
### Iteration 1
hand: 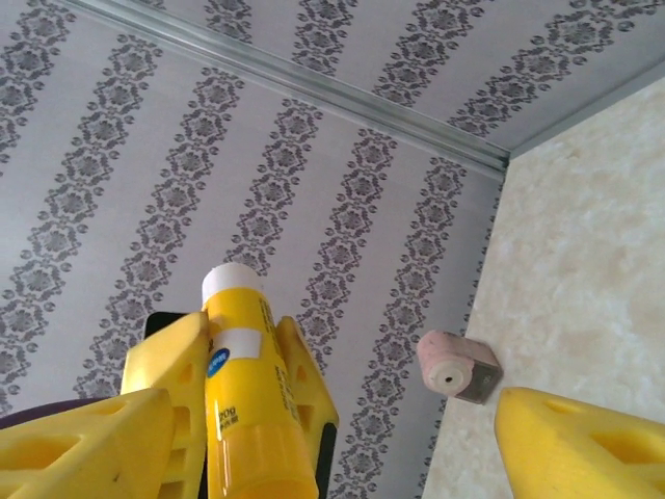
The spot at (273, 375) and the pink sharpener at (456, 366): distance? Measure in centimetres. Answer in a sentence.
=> Measured in 3D, the distance from the spot at (273, 375) to the pink sharpener at (456, 366) is 40.1 cm.
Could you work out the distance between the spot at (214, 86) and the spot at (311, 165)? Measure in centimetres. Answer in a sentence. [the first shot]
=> Taking depth into account, the spot at (214, 86) and the spot at (311, 165) are 19.9 cm apart.

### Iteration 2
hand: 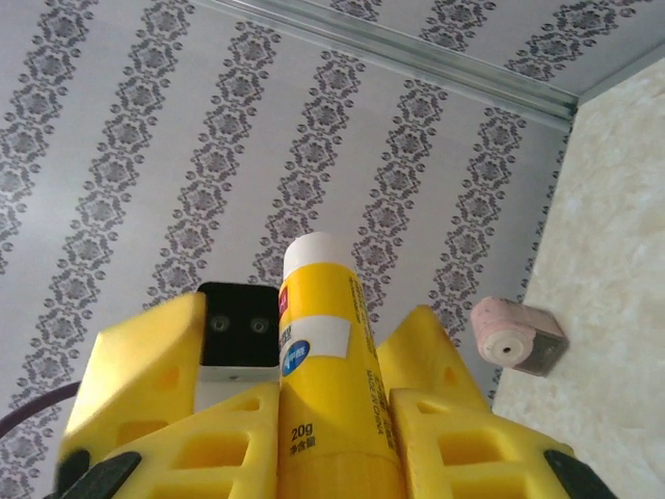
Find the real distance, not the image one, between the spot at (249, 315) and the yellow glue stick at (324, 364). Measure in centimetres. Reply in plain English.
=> Straight-line distance, the spot at (249, 315) to the yellow glue stick at (324, 364): 11.1 cm.
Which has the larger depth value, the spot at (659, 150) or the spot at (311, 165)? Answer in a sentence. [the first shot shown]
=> Between the spot at (659, 150) and the spot at (311, 165), the more distant from the lens is the spot at (311, 165).
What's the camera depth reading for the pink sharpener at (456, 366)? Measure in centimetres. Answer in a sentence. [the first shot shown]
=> Looking through the camera, the pink sharpener at (456, 366) is about 46.9 cm away.

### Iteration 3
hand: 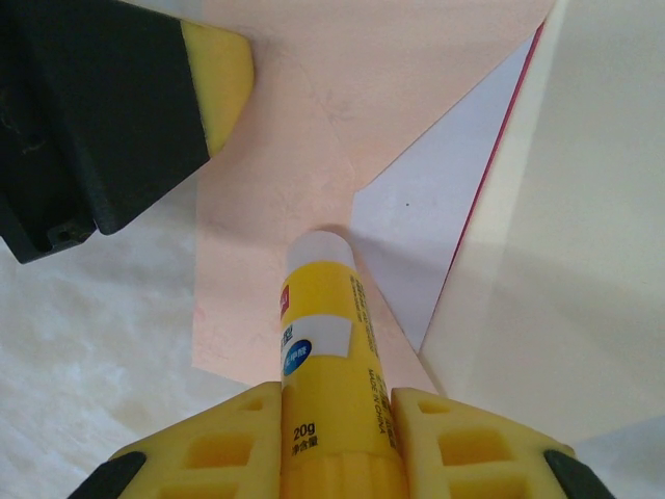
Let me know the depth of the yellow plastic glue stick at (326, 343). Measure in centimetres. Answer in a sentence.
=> Measured from the camera, the yellow plastic glue stick at (326, 343) is 9.4 cm away.
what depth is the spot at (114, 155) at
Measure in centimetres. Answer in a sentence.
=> The spot at (114, 155) appears at a camera distance of 10.0 cm.
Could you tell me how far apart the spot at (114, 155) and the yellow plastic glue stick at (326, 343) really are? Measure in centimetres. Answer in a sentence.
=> The Euclidean distance from the spot at (114, 155) to the yellow plastic glue stick at (326, 343) measures 6.9 cm.

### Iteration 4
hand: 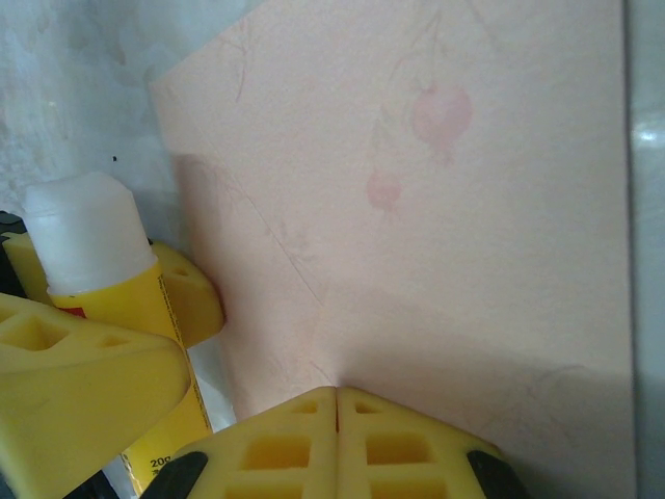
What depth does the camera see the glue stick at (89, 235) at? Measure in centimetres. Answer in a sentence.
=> From the lens, the glue stick at (89, 235) is about 8.8 cm away.
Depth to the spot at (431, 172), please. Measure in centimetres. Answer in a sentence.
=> From where the picture was taken, the spot at (431, 172) is about 6.0 cm away.
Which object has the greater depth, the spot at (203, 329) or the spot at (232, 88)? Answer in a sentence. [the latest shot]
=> Out of the spot at (203, 329) and the spot at (232, 88), the one further from the camera is the spot at (203, 329).
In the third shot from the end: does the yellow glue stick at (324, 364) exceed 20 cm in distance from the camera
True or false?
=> False.
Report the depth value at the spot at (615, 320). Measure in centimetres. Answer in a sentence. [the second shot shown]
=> The distance from the camera to the spot at (615, 320) comes out to 38.2 cm.
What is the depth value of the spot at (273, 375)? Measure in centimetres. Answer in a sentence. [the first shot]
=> The picture puts the spot at (273, 375) at a depth of 11.4 cm.
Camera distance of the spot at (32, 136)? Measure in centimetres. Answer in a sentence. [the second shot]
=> In camera coordinates, the spot at (32, 136) has a depth of 59.2 cm.
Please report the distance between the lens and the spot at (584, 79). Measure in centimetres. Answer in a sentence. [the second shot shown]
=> The spot at (584, 79) appears at a camera distance of 56.7 cm.
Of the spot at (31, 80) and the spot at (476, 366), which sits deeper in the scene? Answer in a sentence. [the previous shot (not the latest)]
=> When the spot at (31, 80) and the spot at (476, 366) are compared by camera distance, the farther is the spot at (476, 366).
